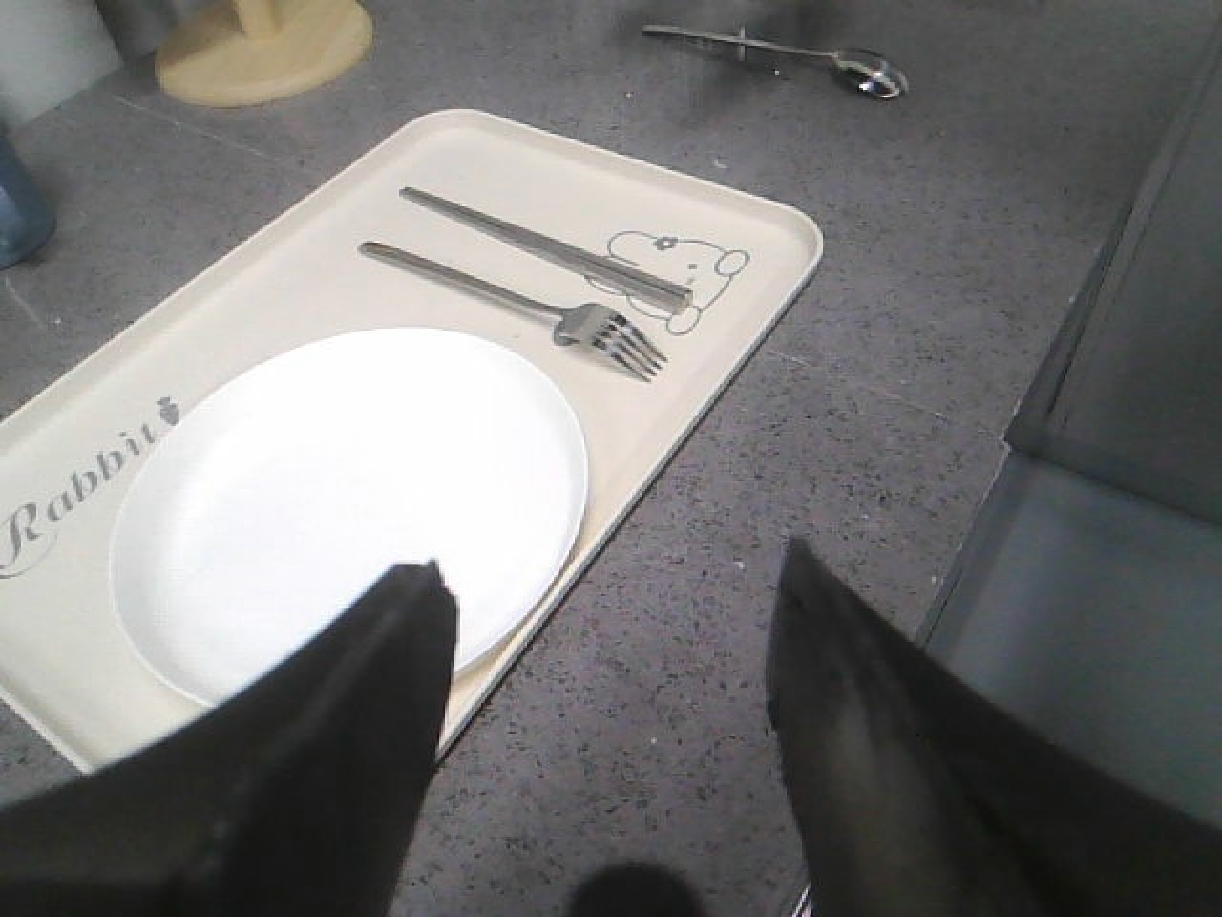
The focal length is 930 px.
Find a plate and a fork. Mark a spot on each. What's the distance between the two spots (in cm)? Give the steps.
Plate: at (363, 453), depth: about 39.8 cm
Fork: at (592, 325), depth: about 43.9 cm
Difference across the image: about 11.3 cm
Depth difference = 43.9 - 39.8 = 4.1 cm
Distance = sqrt(difference across the image^2 + depth difference^2) = sqrt(11.3^2 + 4.1^2) = 12.0 cm
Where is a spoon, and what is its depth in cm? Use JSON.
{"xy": [871, 75], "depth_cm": 56.4}
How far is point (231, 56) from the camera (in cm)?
63.7
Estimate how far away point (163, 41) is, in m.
0.669
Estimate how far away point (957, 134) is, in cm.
52.4
